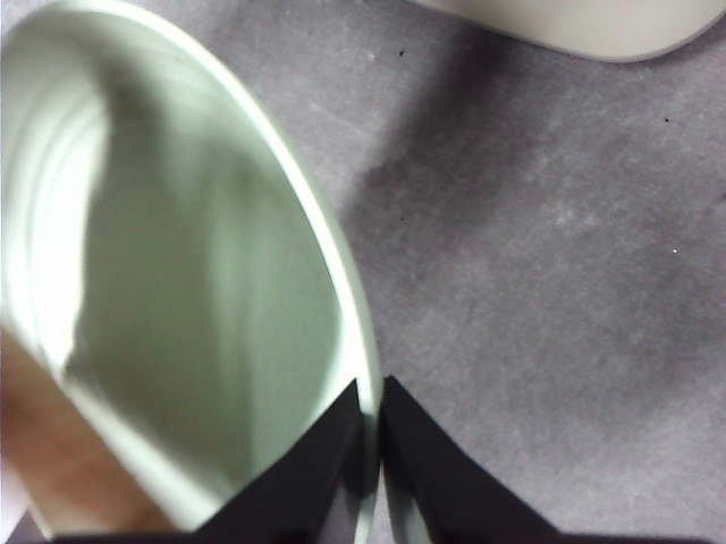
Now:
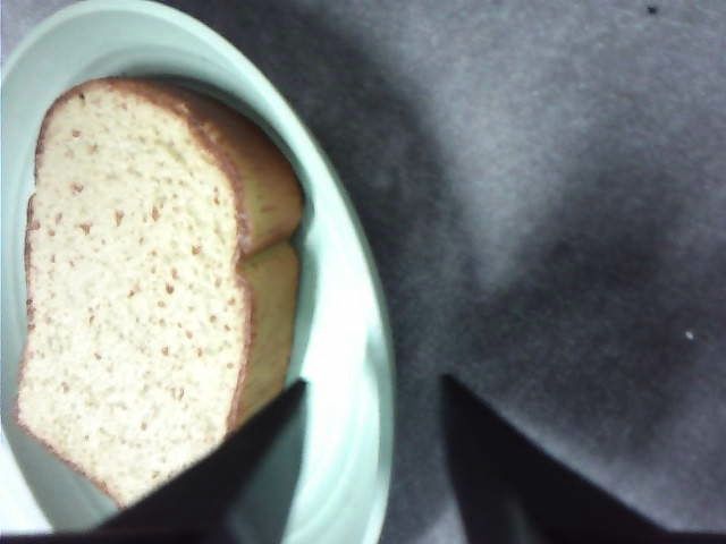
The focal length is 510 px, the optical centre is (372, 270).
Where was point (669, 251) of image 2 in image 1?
[667, 215]
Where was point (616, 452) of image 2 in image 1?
[637, 307]
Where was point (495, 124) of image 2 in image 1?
[593, 157]
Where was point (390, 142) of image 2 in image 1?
[538, 161]
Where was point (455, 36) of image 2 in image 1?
[578, 119]
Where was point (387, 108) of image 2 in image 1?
[538, 146]
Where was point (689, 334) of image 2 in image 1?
[674, 250]
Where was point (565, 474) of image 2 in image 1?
on the gripper
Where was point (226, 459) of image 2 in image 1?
on the gripper
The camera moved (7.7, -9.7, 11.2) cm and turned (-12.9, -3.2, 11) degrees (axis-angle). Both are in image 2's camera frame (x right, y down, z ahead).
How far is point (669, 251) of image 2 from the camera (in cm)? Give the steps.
In image 1: (667, 215)
Lens distortion: small
Corrected for the turn = (667, 215) rotated by (12.9, 3.2, -11) degrees = (698, 24)
Disparity in y = 24 - 251 = -227 px
Pixels from centre = 24 - 270 = -246 px
Depth = (focal length * move down - pixels from centre * move ahead) / disparity = (510 * (-9.7) - (-246) * 11.2) / (-227) = (-4947 - (-2755.2)) / (-227) = -2191.8 / (-227) = 9.7 cm
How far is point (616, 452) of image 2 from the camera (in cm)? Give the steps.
In image 1: (637, 307)
Lens distortion: small
Corrected for the turn = (637, 307) rotated by (12.9, 3.2, -11) degrees = (671, 134)
Disparity in y = 134 - 452 = -318 px
Pixels from centre = 134 - 270 = -136 px
Depth = (focal length * move down - pixels from centre * move ahead) / disparity = (510 * (-9.7) - (-136) * 11.2) / (-318) = (-4947 - (-1523.2)) / (-318) = -3423.8 / (-318) = 10.8 cm
